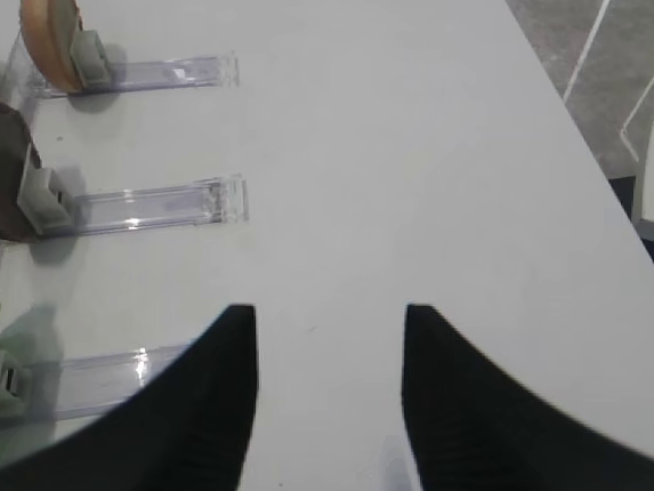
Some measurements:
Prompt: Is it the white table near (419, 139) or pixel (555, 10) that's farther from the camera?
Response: pixel (555, 10)

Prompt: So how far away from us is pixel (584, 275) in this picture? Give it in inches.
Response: 14.6

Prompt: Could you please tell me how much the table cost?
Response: Sorry, the photo doesn't show what the table cost.

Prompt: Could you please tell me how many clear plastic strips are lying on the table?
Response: Three strips.

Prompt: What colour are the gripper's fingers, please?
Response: Black.

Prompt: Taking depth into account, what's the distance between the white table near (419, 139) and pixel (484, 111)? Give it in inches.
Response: 2.6

